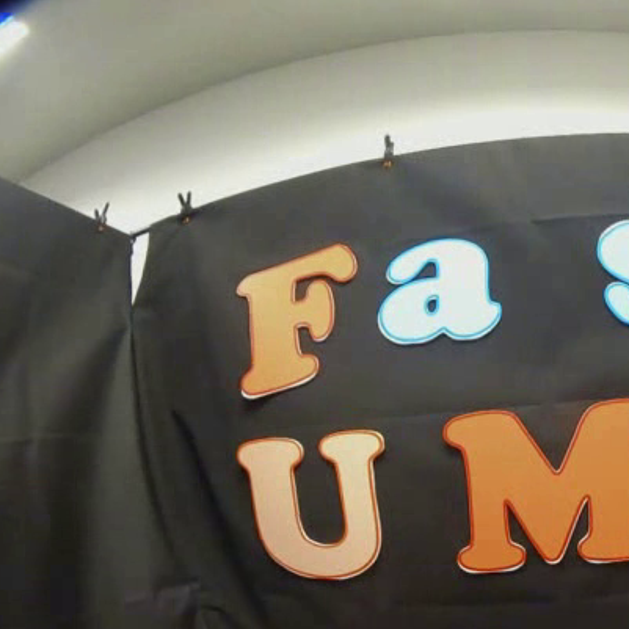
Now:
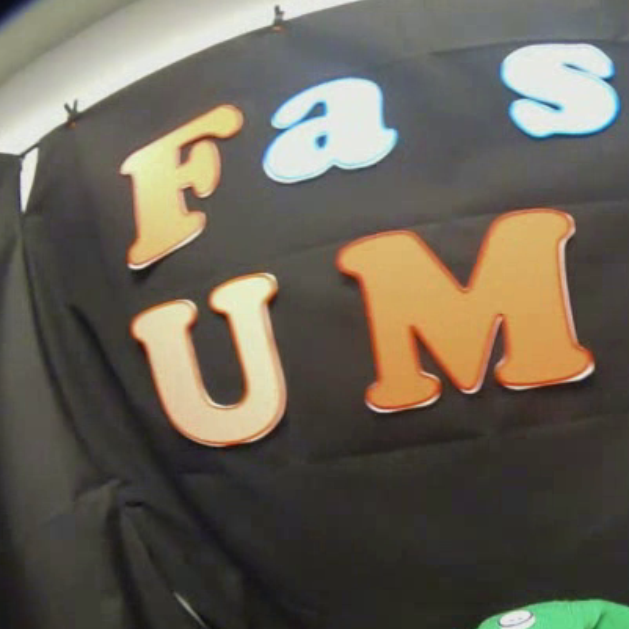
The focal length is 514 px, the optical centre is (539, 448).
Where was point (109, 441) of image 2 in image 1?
[194, 549]
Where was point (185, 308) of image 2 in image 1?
[293, 447]
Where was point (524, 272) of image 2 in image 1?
[610, 458]
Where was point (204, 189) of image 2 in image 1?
[319, 332]
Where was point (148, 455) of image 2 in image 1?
[231, 568]
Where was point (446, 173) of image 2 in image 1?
[545, 355]
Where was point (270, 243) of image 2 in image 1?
[380, 400]
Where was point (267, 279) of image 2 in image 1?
[375, 438]
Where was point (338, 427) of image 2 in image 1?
[425, 578]
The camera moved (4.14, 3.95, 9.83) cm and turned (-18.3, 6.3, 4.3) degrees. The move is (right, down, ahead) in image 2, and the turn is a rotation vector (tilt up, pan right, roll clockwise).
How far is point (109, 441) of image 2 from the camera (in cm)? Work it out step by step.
In image 1: (194, 549)
Lens distortion: too large to triangulate
Depth ≈ 78.8 cm
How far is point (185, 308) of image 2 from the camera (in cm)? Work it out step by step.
In image 1: (293, 447)
Lens distortion: too large to triangulate
Depth ≈ 73.0 cm
